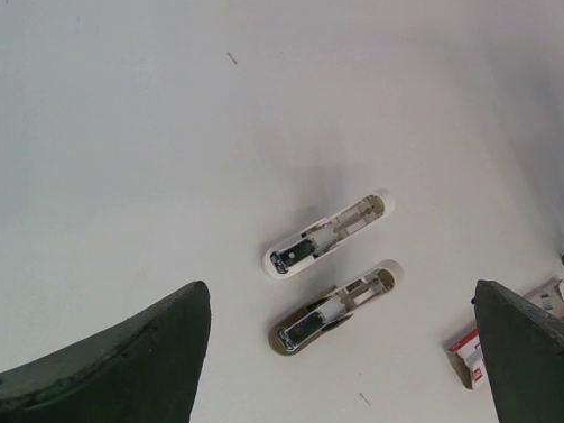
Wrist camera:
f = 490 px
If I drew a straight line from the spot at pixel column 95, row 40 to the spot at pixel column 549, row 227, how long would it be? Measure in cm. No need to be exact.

It's about 45 cm.

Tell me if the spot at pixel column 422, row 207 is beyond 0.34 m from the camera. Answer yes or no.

Yes

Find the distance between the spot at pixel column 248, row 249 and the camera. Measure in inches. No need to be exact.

The depth is 15 in.

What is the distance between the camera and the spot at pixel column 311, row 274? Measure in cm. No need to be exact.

Somewhere near 39 cm.

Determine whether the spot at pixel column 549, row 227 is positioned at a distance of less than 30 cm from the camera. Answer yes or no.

No

